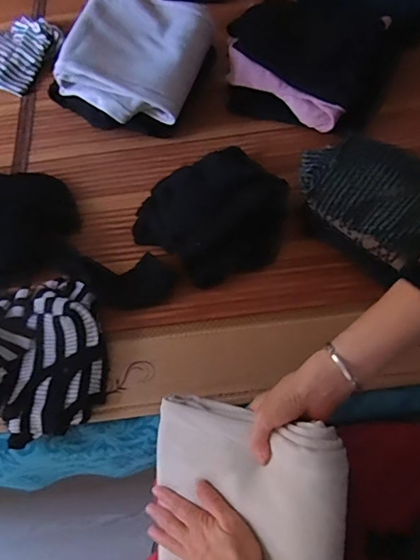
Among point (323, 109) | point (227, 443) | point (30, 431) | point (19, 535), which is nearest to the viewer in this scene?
point (227, 443)

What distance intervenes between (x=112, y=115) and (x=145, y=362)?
1.458 ft

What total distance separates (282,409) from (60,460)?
35.6 centimetres

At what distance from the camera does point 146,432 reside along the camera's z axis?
0.64 metres

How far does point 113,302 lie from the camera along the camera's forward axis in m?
0.71

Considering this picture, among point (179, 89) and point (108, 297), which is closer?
point (108, 297)

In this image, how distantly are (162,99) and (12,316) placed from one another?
0.44 metres

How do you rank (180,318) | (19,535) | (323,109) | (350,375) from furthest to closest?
(19,535) → (323,109) → (180,318) → (350,375)

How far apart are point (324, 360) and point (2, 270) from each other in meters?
0.51

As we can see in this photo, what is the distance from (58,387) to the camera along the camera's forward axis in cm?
63.0

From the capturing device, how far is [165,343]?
681 millimetres

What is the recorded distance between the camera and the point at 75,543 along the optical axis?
107.8 cm

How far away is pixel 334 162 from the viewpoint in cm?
64.2

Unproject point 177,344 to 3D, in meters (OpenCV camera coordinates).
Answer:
(-0.048, 0.094, 0.677)

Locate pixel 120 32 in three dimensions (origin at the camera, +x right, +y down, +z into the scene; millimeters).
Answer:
(-161, -449, 857)

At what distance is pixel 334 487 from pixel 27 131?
2.784 feet

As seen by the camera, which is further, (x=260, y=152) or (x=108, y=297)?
(x=260, y=152)

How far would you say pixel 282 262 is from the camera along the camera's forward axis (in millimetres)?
730

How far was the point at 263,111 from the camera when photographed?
877 mm

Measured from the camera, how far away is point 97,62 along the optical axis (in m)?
0.82

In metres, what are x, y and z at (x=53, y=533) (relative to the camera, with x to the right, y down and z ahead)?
(-0.364, 0.591, 1.083)

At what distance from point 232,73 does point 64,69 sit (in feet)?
0.98
